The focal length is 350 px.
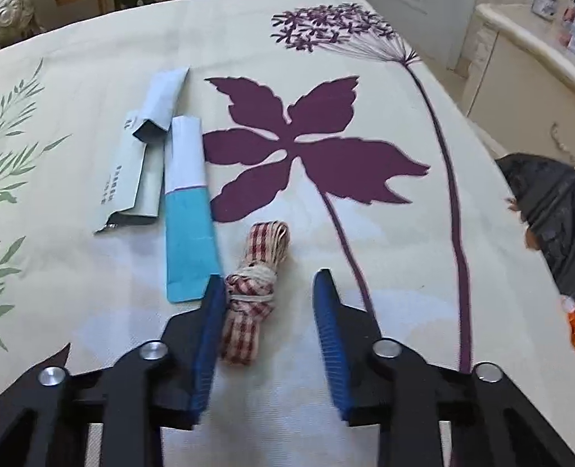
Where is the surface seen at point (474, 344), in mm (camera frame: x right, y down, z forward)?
(72, 44, 116)

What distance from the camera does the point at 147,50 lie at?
0.770 ft

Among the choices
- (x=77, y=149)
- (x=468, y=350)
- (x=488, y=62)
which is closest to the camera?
(x=468, y=350)

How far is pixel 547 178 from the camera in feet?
0.930

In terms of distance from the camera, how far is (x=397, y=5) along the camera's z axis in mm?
1423

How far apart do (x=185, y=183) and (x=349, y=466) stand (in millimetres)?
132

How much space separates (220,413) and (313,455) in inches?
1.39

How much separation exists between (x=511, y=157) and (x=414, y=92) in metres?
0.158

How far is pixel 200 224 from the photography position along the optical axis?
0.141 meters

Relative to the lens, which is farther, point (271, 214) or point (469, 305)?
point (271, 214)

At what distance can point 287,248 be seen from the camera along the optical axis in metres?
0.141

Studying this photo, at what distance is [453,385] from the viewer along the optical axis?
6.9cm

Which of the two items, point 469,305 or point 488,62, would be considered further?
point 488,62

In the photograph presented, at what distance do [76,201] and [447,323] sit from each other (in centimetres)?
18.1

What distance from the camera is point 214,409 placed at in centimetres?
10.8

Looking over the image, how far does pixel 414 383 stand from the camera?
0.220 ft

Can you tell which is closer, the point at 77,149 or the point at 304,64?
the point at 77,149

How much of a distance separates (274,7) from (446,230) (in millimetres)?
260

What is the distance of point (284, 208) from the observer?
15.2cm

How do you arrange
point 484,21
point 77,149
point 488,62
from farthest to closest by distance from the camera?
point 488,62, point 484,21, point 77,149

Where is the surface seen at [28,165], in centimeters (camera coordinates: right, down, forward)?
(-16.1, -3.9, 16.9)

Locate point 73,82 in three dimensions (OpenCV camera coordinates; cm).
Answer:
(-16.9, -11.6, 21.6)

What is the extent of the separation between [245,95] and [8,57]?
33.0 cm
